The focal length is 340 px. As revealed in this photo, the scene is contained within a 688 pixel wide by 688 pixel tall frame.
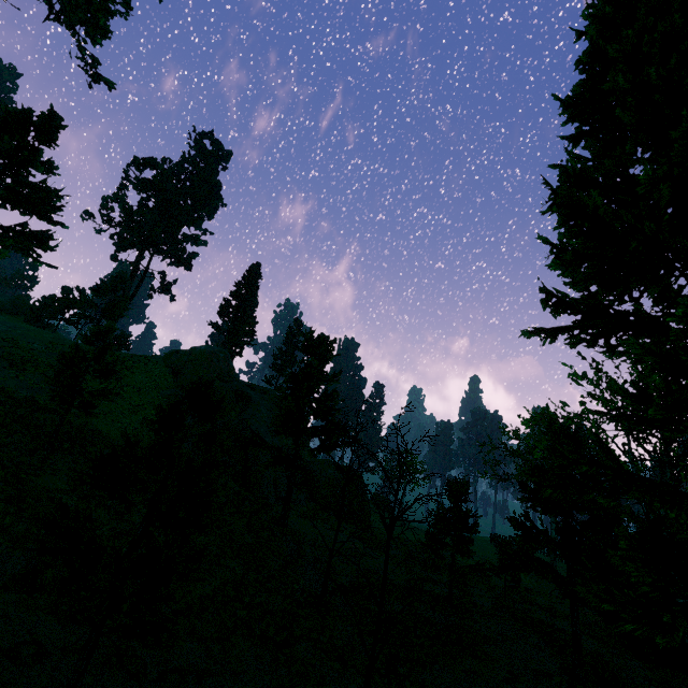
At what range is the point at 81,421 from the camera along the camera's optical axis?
79.2 ft

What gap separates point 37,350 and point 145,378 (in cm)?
833

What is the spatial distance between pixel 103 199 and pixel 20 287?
1655 inches

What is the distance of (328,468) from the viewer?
111ft

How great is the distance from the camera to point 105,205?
44.1 m

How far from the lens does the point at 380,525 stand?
40594 millimetres

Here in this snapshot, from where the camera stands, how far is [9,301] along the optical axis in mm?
58219

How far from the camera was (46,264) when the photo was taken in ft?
75.8

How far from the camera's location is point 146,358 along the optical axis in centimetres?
3334

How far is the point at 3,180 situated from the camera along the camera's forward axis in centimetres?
2195

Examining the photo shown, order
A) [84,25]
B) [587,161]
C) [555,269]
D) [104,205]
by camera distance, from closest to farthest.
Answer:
[555,269], [587,161], [84,25], [104,205]

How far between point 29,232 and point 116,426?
45.8 feet

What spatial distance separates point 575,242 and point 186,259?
181 ft

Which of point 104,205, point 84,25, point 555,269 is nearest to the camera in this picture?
point 555,269

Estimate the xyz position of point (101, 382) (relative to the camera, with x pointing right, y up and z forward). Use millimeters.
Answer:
(-19786, -3115, 28078)

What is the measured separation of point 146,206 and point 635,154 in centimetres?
5840

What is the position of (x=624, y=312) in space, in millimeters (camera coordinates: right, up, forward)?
(7028, 796, 8633)

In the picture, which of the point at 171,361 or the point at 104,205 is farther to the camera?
the point at 104,205

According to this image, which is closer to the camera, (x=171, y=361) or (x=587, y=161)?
(x=587, y=161)

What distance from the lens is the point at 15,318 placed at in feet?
188

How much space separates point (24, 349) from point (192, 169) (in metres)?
40.8

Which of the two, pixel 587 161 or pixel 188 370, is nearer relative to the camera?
pixel 587 161

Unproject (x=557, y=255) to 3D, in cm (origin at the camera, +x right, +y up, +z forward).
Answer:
(656, 273, 1058)
